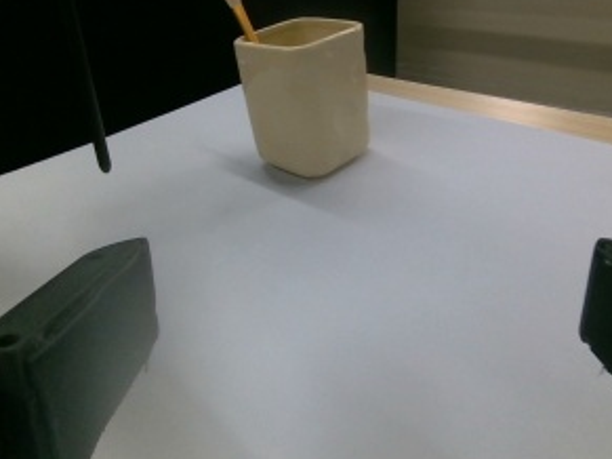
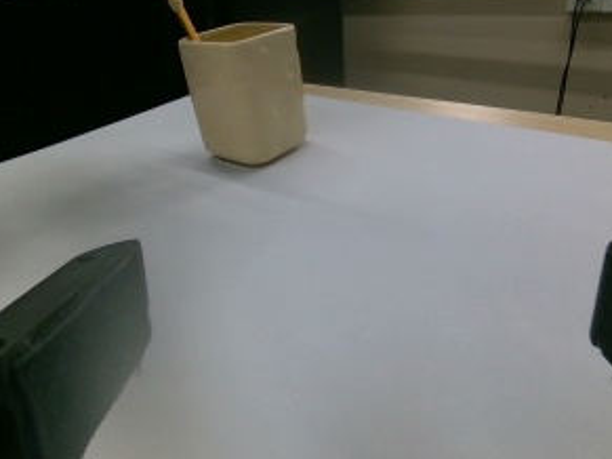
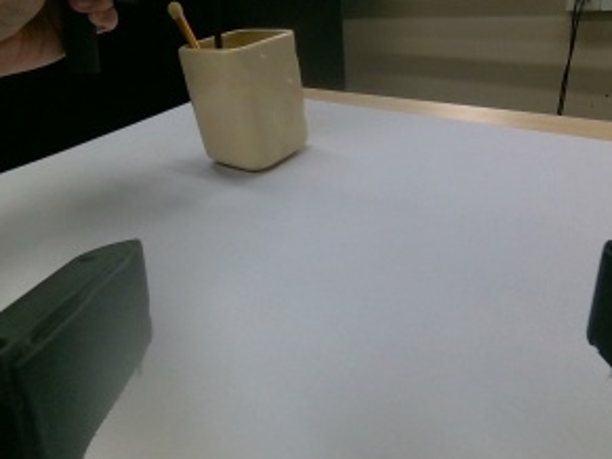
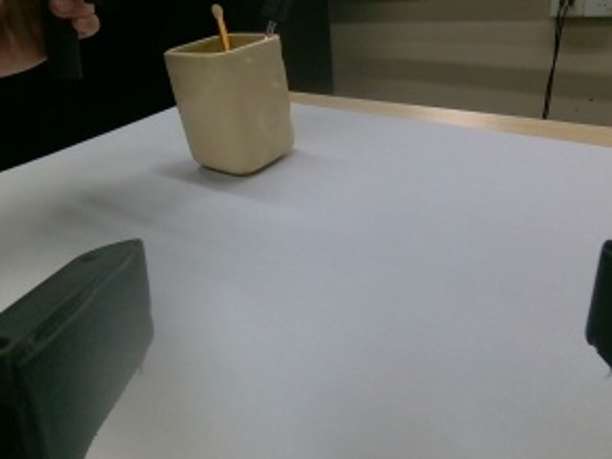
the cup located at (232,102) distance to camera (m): 0.380
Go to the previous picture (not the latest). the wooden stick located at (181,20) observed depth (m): 0.399
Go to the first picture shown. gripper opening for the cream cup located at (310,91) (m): 0.098
